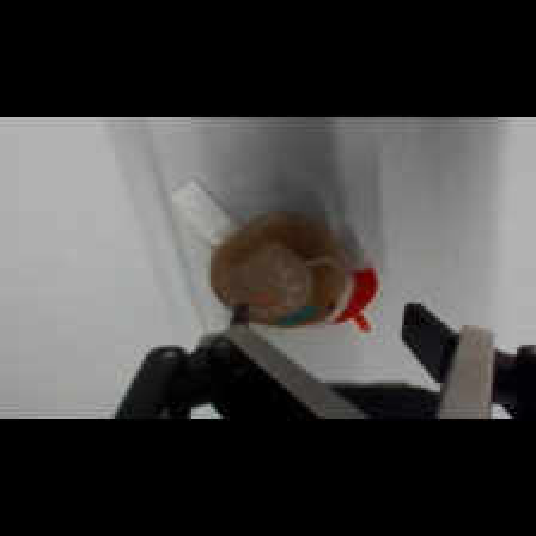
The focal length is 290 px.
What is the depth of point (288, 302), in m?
0.20
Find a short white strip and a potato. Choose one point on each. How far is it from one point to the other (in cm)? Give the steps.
Short white strip: at (202, 214), depth ≈ 26.7 cm
Potato: at (278, 281), depth ≈ 19.9 cm
Gap in the image plane ≈ 9.1 cm
Depth gap = 26.7 − 19.9 = 6.8 cm
Total distance = √(gap in the image plane² + depth gap²) = √(9.1² + 6.8²) = 11.4 cm
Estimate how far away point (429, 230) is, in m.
0.26
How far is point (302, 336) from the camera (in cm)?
30.3
